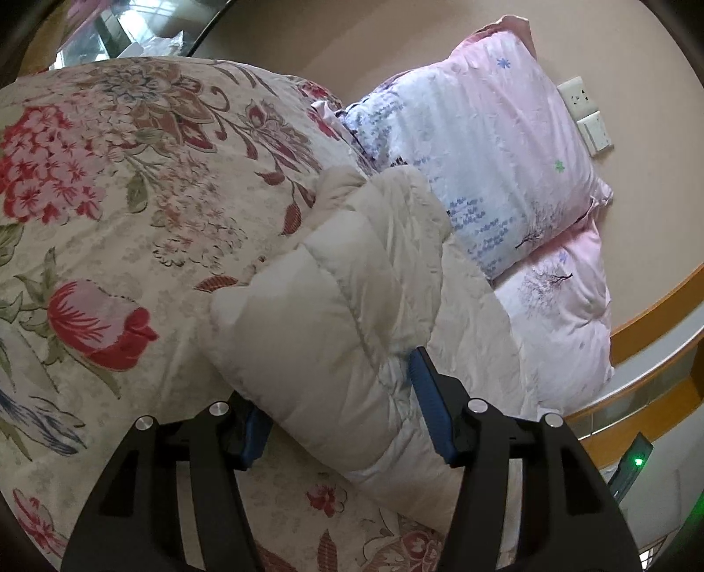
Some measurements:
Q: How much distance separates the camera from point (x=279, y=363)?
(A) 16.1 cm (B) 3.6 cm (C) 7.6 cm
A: C
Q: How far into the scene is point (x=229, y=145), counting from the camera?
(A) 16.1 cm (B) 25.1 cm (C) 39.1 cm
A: A
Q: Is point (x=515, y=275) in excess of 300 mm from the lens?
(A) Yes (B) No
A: A
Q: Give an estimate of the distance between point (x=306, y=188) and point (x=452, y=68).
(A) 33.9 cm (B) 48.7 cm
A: A
